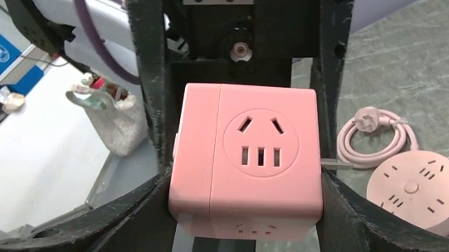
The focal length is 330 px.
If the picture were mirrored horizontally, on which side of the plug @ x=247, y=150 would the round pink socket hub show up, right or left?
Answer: left
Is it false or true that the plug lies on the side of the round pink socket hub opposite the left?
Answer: false
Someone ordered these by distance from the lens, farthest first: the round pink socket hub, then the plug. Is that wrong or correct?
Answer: correct
